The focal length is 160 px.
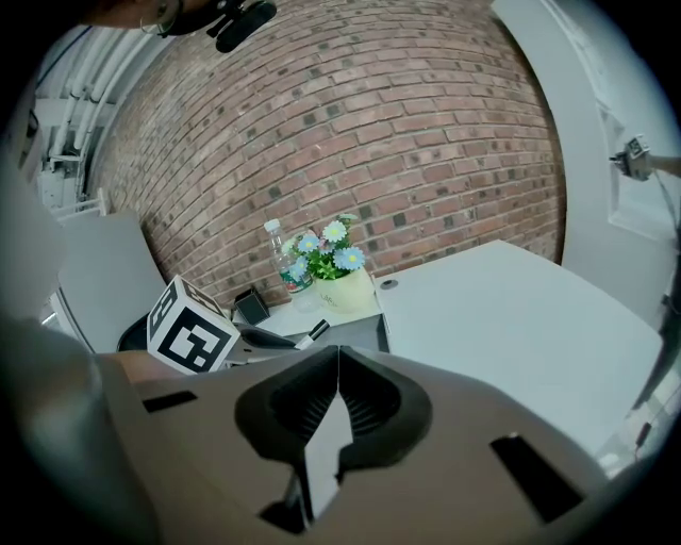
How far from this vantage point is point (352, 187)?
18.96 inches

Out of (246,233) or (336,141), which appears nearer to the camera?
(336,141)

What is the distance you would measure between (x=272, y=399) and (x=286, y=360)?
0.105 ft

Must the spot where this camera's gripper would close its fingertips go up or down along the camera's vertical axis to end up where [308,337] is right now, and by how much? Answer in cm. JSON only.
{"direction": "down", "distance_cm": 6.1}

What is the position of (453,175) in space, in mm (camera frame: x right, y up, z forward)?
(380, 319, 437)

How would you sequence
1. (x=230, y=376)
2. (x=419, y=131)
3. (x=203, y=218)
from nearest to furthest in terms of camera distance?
(x=230, y=376)
(x=419, y=131)
(x=203, y=218)

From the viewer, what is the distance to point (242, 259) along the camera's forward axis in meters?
0.592

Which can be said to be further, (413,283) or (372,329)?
(413,283)

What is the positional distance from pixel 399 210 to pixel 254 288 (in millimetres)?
610

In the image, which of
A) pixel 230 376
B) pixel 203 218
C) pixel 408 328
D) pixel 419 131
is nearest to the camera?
pixel 230 376

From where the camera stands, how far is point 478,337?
8.82 inches

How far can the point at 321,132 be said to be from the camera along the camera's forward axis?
16.32 inches

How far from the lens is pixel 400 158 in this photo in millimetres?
435

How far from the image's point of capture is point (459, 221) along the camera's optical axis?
495mm

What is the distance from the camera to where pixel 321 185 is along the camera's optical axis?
1.582 ft

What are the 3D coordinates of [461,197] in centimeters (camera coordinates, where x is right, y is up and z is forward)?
(41.9, 25.1, 46.2)

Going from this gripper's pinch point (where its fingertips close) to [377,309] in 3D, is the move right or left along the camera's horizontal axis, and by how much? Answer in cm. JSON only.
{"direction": "right", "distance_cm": 7.5}

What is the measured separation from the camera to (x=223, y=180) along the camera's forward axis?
1.553 ft

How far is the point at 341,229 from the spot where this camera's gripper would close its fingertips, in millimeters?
181

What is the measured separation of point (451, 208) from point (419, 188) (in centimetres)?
13.8

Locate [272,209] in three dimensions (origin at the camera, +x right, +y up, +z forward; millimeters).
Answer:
(-241, 207, 515)

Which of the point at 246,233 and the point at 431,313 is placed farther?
the point at 246,233

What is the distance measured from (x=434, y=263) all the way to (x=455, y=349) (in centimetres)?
34.6

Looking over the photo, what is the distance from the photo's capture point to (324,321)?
26.2 cm

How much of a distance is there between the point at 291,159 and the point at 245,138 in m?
0.200

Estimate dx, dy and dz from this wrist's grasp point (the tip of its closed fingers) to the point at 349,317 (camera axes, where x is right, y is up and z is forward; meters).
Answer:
(0.022, -0.045, 0.207)

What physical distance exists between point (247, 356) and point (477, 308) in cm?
41.6
